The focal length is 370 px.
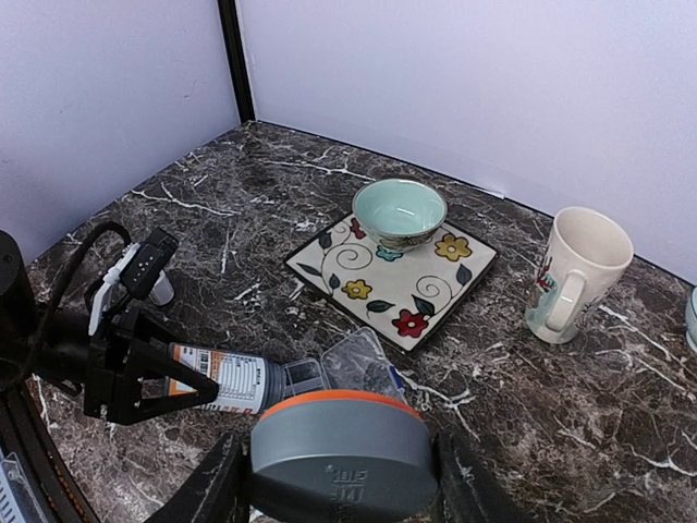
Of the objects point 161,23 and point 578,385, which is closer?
point 578,385

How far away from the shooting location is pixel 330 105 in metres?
0.735

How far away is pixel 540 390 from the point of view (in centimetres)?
34.4

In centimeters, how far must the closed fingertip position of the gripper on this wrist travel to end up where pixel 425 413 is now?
28.1

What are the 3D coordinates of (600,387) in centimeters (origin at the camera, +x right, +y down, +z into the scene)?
(29.6, 14.1, 33.3)

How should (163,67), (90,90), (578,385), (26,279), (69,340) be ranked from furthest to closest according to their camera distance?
(163,67) > (90,90) > (578,385) > (69,340) > (26,279)

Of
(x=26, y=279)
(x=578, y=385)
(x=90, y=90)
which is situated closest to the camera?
(x=26, y=279)

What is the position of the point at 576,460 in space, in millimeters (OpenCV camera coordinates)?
(237, 197, 283)

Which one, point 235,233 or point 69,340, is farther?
point 235,233

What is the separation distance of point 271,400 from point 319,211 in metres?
0.345

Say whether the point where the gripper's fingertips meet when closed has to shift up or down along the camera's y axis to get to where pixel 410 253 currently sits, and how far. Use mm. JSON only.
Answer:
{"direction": "up", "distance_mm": 64}

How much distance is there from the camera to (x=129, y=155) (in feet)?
2.293

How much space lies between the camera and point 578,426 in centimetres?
30.8

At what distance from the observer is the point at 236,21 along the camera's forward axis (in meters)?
0.730

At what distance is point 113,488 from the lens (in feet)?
0.934

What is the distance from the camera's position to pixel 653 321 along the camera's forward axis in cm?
38.1

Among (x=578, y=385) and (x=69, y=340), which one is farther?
(x=578, y=385)

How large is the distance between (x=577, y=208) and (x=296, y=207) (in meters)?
0.410

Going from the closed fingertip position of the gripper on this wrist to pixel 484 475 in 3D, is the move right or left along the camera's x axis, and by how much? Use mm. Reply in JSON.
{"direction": "right", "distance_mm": 31}

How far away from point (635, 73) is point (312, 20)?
575mm

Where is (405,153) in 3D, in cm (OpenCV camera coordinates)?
(13.0, -21.2, 69.6)

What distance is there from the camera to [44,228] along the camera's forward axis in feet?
1.930

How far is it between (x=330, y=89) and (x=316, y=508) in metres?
0.755

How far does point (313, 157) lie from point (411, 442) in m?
0.677

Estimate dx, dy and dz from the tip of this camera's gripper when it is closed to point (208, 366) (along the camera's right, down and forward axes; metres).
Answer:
(-0.105, 0.032, 0.186)

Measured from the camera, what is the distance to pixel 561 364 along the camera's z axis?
0.362 meters

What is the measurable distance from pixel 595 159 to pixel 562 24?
0.209m
